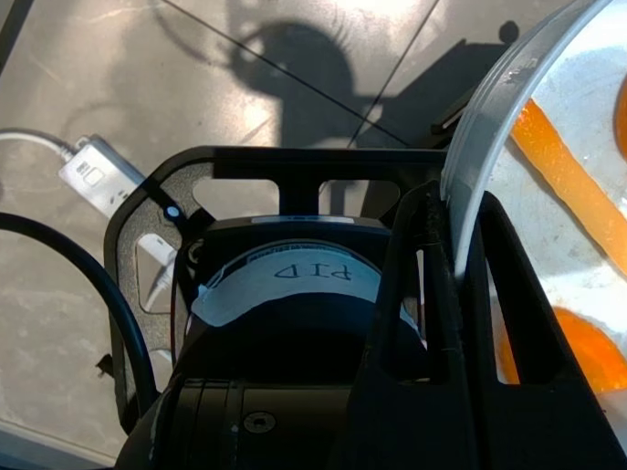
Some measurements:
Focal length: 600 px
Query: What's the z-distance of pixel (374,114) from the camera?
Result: 70.0cm.
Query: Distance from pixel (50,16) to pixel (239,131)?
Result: 22.2cm.
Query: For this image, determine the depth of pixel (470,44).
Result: 67.3cm.
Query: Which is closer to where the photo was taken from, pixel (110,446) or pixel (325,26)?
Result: Pixel (325,26).
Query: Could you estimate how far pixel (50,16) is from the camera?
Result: 65.5cm.
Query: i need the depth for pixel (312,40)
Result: 66.9cm.
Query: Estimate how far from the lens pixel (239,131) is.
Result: 70.6cm.
